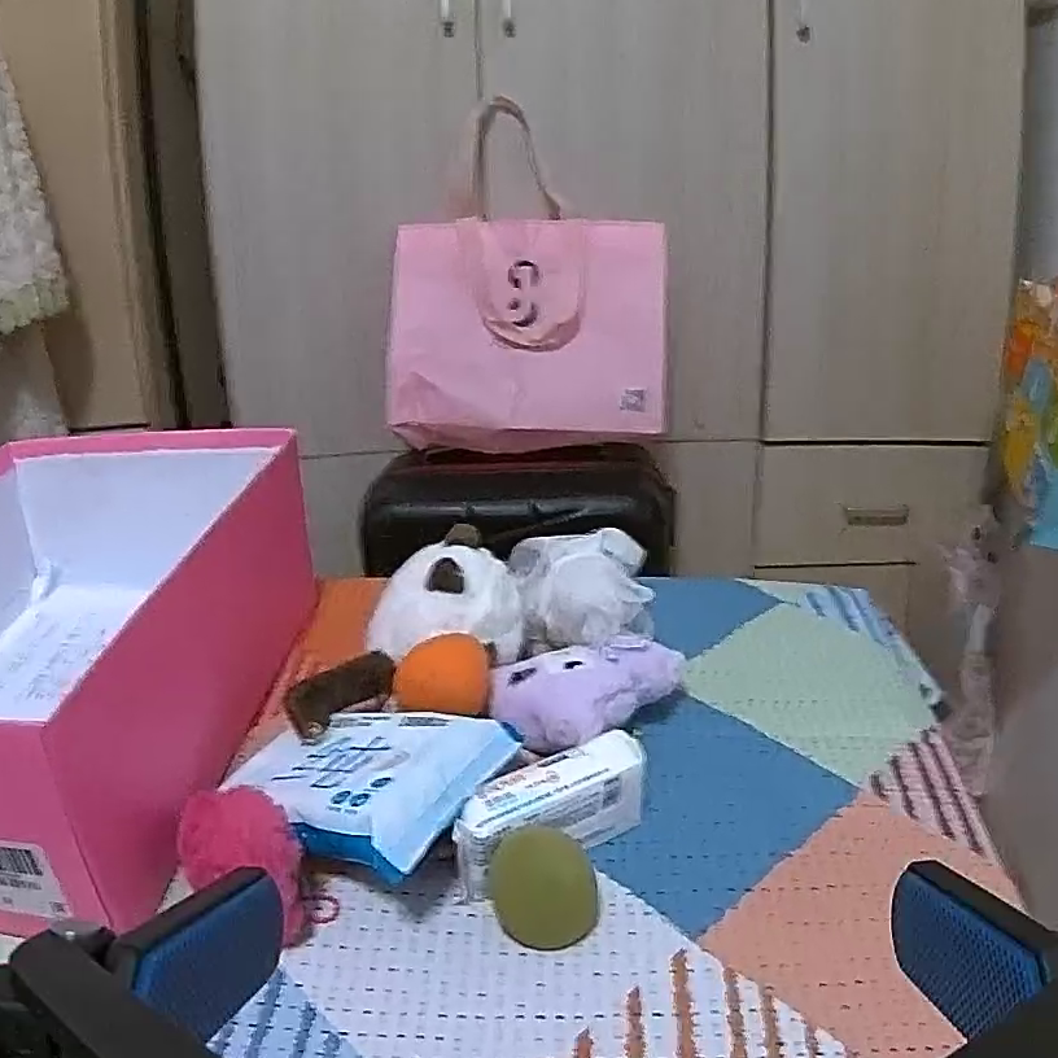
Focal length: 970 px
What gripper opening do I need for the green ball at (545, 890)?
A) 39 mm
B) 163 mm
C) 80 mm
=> A)
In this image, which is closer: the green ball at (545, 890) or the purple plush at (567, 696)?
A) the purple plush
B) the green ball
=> B)
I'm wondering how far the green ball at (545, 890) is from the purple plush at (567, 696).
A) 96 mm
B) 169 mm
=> A)
